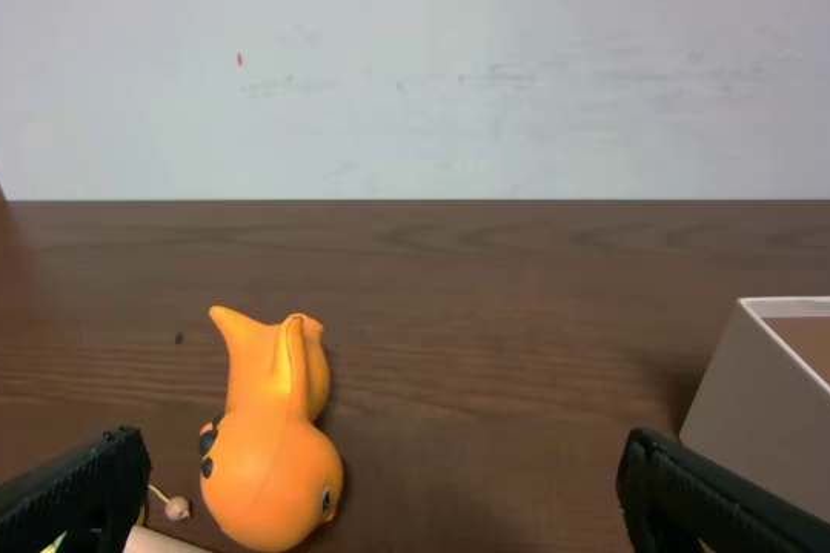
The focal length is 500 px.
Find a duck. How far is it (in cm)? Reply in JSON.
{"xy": [272, 446], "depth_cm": 22.6}
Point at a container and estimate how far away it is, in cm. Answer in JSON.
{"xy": [780, 390], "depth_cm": 21.0}
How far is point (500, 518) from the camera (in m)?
0.259
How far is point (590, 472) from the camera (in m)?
0.281
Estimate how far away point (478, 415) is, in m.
0.319
